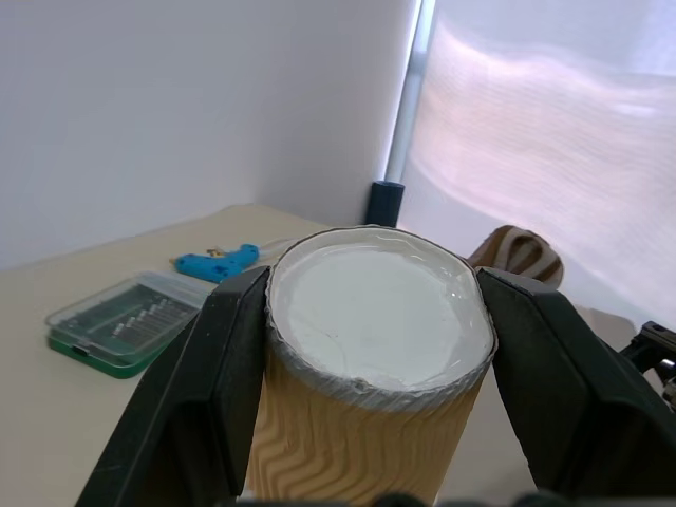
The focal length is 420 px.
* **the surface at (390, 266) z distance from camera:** 11 centimeters
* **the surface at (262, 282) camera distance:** 10 centimeters
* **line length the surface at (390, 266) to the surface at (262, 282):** 3 centimeters
